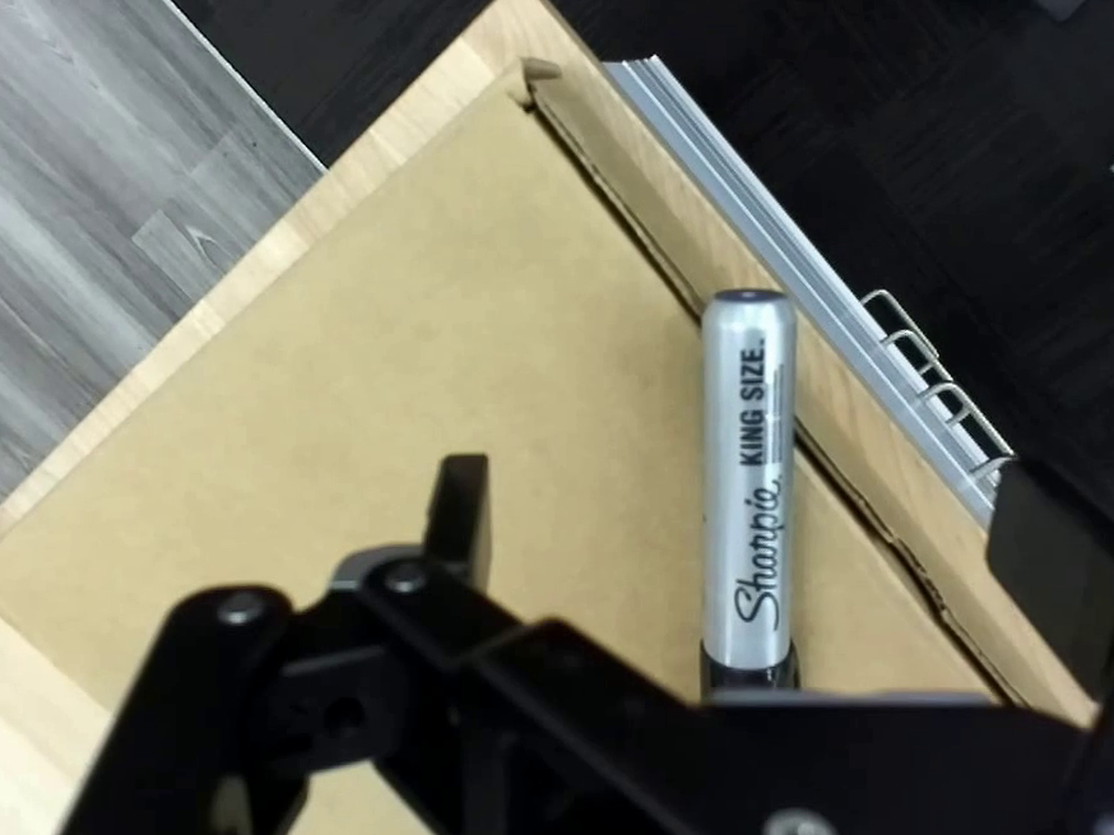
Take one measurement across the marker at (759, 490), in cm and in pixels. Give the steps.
Physical span ≈ 2.0 cm
Endpoints: (704, 490), (792, 490)
Apparent span = 792 − 704 = 88 px
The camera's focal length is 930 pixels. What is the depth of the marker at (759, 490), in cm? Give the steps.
Distance = focal length × physical span / apparent span = 930 × 2.0 / 88 = 21.1 cm
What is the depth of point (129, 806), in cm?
7.9
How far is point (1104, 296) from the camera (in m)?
1.110
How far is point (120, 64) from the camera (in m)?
1.165
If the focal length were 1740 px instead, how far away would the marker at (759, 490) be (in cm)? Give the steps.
Distance = focal length × physical span / apparent span = 1740 × 2.0 / 88 = 39.5 cm
